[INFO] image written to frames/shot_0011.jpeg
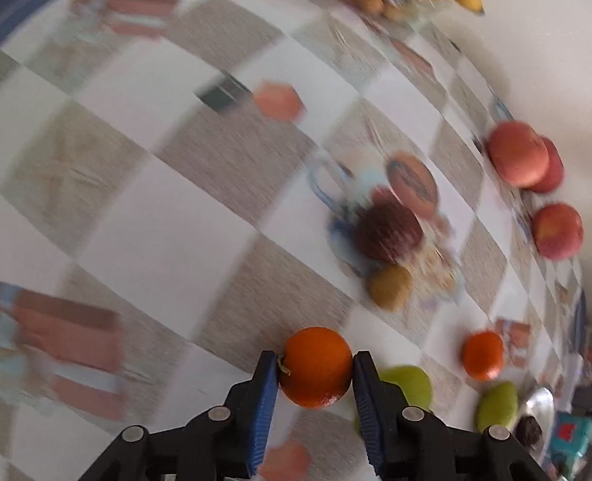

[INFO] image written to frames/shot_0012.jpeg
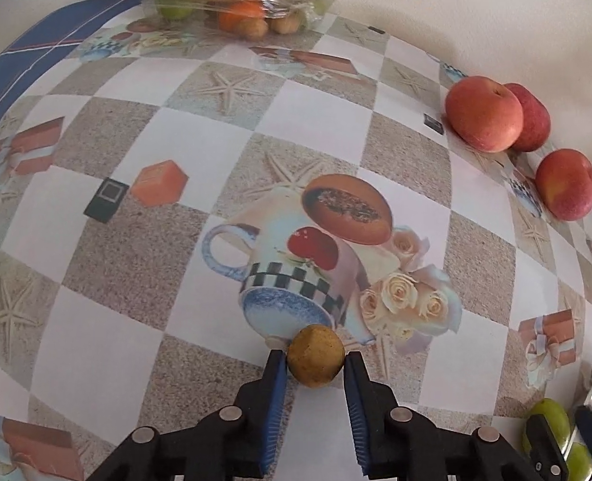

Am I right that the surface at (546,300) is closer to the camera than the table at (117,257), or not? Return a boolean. false
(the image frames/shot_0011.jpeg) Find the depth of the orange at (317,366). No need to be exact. About 109 millimetres from the camera.
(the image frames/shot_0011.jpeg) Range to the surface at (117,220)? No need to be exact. Around 112 millimetres.
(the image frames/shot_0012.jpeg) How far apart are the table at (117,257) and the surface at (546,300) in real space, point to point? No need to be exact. Straight line: 291 millimetres.
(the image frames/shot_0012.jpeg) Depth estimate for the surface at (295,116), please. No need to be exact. About 176 millimetres from the camera.
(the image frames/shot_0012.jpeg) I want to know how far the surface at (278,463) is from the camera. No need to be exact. It's 101 millimetres away.
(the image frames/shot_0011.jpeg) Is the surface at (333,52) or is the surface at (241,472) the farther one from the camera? The surface at (333,52) is more distant.
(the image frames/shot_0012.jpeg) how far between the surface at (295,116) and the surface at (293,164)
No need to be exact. My estimate is 40 millimetres.
